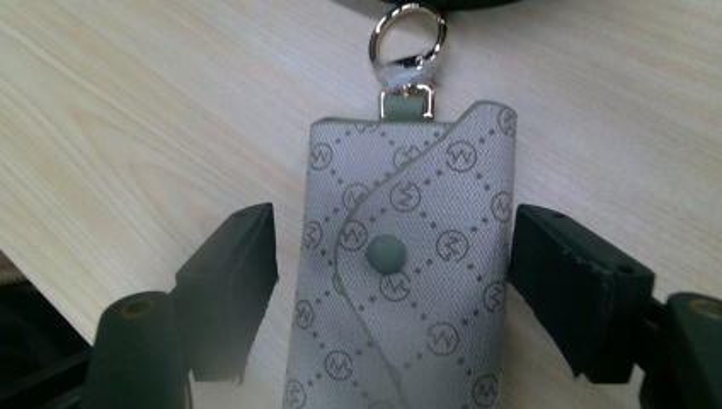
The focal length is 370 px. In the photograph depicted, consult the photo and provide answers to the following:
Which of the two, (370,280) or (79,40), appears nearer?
(370,280)

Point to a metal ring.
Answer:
[406, 34]

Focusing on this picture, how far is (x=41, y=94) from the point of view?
17.2cm

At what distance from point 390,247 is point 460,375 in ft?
0.125

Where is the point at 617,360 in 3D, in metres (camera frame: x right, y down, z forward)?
(0.046, 0.028, 0.066)

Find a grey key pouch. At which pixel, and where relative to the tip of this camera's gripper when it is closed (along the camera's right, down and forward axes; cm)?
(409, 275), offset (0.4, 1.2, -1.3)

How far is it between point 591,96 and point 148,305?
0.441ft

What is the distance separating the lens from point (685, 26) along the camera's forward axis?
114 mm

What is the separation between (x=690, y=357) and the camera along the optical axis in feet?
0.169

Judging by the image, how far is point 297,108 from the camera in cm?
14.1

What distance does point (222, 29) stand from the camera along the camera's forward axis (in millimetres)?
152

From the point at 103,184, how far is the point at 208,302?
0.420 ft

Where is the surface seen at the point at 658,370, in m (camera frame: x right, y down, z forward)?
(0.049, 0.027, 0.060)

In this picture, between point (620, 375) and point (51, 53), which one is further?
point (51, 53)

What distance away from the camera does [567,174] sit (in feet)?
0.388

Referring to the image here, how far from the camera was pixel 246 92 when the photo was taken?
0.147m

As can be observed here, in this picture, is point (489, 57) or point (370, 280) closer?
point (370, 280)

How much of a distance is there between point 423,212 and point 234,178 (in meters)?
0.081

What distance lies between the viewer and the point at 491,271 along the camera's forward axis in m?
0.099
